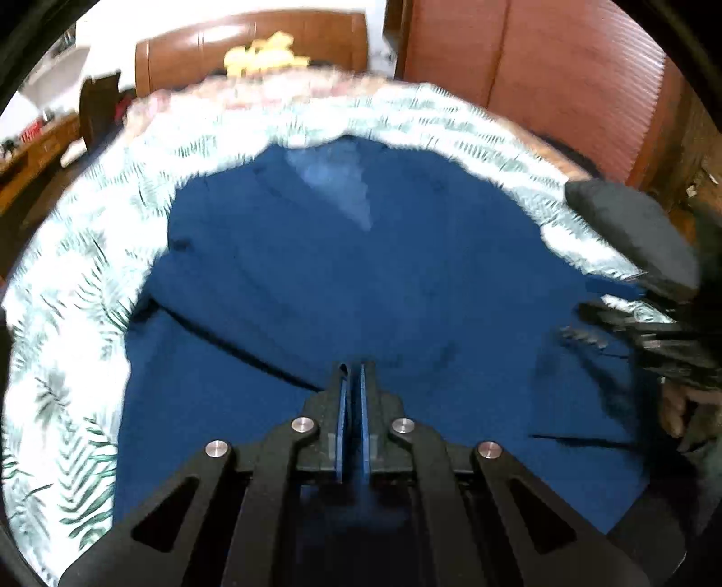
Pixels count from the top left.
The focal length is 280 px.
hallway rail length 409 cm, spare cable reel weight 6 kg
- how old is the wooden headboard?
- Can't tell its age from a photo.
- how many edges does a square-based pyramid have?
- 8 edges
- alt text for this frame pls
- A wrist-camera view of a dark blue garment spread out on a bed with leaf-print bedding.
- Quick one: depth of the point at (159, 365), in meters?
- 0.150 metres
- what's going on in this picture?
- A gripper is held over a navy piece of clothing laid on a bed, with a second gripper visible at the right.
- How far is the point at (342, 278) from me, looking through this camera, in meters?
- 0.206 metres
- is the point at (360, 122) behind the point at (193, 236) depth-wise
- Yes
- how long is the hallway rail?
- 409 cm
- What's farther from the viewpoint: the point at (160, 238) or the point at (361, 280)?
- The point at (160, 238)
